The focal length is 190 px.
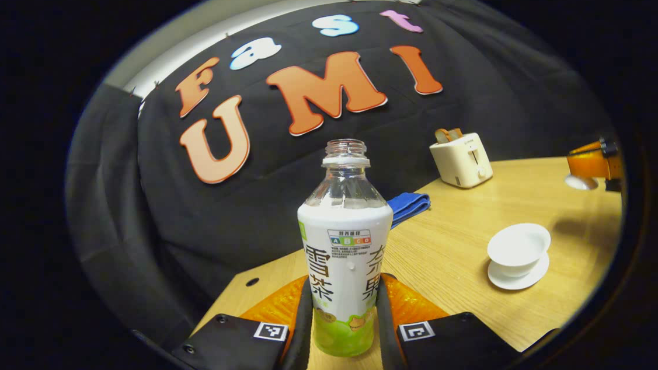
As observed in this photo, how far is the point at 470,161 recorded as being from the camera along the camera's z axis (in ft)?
1.380

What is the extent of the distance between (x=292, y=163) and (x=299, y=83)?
347mm

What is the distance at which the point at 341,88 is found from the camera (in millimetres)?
598

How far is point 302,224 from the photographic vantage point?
0.341 ft

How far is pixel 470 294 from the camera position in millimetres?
131

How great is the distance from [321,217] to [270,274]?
0.525 metres

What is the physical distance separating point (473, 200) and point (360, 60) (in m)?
0.683

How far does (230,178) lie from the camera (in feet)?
1.950

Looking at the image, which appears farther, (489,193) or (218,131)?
(218,131)

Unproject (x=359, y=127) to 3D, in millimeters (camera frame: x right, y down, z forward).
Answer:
(102, -229, 616)

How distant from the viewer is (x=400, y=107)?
1.929ft

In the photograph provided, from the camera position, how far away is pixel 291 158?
2.018 feet

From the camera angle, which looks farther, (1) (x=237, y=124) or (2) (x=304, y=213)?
(1) (x=237, y=124)

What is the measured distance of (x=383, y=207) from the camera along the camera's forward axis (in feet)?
0.327

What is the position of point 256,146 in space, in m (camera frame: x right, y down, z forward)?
(-0.253, -0.152, 0.601)

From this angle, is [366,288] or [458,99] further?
[458,99]

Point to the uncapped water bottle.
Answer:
(344, 263)

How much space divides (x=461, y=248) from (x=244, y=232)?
0.646 metres
